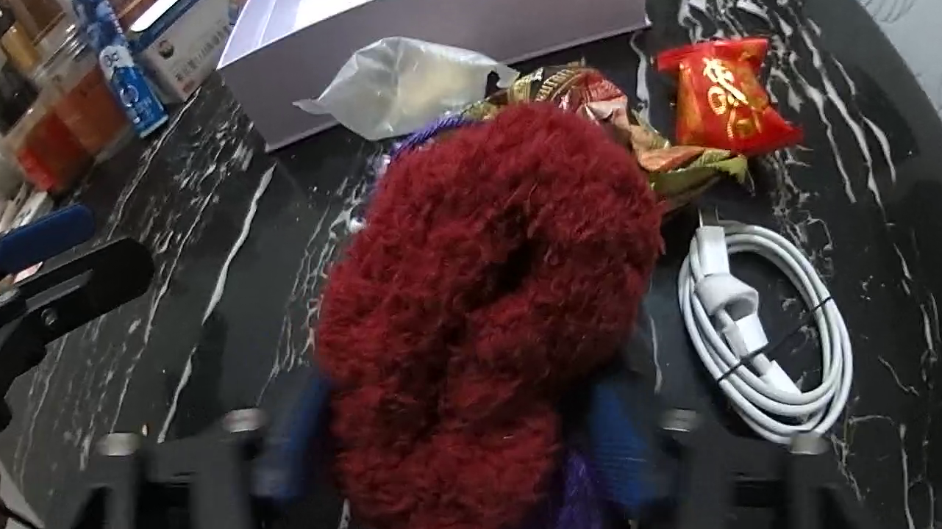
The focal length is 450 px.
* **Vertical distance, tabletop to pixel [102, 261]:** 7.8 cm.
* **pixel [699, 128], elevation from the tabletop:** 1.8 cm.
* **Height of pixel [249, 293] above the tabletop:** 0.0 cm.
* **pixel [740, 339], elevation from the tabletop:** 1.6 cm.
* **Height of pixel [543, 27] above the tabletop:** 1.7 cm.
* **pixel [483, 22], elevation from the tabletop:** 2.9 cm.
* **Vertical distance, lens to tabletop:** 13.6 cm.
